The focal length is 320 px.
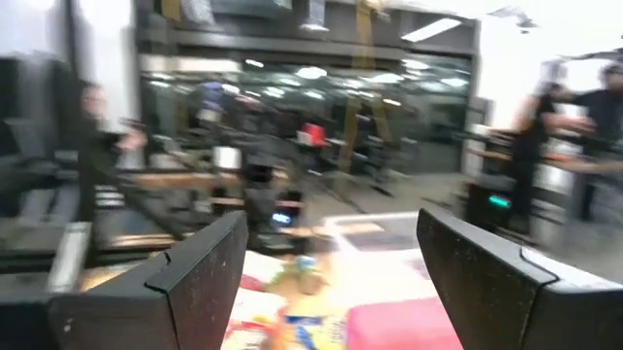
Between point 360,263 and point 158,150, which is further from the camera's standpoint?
point 158,150

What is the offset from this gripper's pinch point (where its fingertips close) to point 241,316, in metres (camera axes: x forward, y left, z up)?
(0.383, 0.118, -0.203)

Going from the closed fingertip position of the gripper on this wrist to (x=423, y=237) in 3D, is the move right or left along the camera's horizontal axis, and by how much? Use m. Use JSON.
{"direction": "right", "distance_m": 0.029}

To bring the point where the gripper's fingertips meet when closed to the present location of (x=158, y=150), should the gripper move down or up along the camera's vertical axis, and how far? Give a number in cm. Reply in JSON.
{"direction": "up", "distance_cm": 16.1}

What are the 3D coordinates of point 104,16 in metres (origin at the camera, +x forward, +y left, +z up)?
(3.311, 2.164, 1.642)

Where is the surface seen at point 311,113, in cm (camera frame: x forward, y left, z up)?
(465.6, -0.6, 86.6)

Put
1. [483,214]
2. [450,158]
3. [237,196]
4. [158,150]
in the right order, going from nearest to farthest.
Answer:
1. [237,196]
2. [158,150]
3. [483,214]
4. [450,158]

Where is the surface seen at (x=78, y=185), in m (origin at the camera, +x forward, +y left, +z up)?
(0.657, 0.483, -0.026)

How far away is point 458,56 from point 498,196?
277.9 centimetres

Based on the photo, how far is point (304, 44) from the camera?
4.564m

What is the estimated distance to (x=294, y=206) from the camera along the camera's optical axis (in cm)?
65.0

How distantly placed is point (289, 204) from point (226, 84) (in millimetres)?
4104

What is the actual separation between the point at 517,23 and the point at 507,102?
1026 millimetres

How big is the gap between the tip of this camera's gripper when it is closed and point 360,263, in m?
0.381

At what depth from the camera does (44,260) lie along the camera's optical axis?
0.686m

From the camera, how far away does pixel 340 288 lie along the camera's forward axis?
0.648m

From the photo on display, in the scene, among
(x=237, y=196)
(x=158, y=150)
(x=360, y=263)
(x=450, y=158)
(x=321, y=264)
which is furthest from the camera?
(x=450, y=158)

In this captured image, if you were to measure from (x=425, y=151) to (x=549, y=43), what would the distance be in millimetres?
2017

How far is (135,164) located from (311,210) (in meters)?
2.023

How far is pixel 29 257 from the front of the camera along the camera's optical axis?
0.685m

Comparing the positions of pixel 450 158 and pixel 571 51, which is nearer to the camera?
pixel 571 51

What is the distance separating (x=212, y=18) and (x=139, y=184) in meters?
3.400

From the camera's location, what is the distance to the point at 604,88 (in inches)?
108.30

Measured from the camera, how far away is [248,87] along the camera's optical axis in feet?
14.727

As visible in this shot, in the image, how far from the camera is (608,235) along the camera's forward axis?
2942 millimetres

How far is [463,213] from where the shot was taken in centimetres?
331.1

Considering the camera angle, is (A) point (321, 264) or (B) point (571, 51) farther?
(B) point (571, 51)
